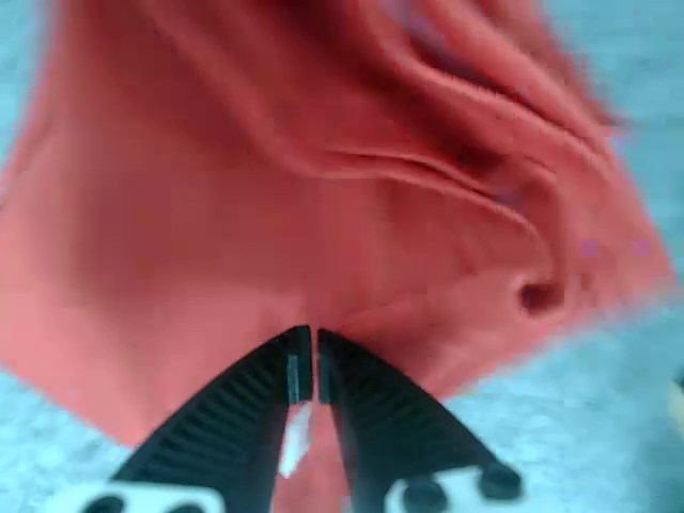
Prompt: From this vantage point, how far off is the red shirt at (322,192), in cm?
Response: 13.9 cm

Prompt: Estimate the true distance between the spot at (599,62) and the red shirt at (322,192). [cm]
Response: 8.4 cm

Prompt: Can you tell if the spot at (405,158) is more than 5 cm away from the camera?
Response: Yes

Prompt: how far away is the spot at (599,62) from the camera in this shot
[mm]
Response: 134 mm

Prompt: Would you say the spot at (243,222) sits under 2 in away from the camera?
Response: No

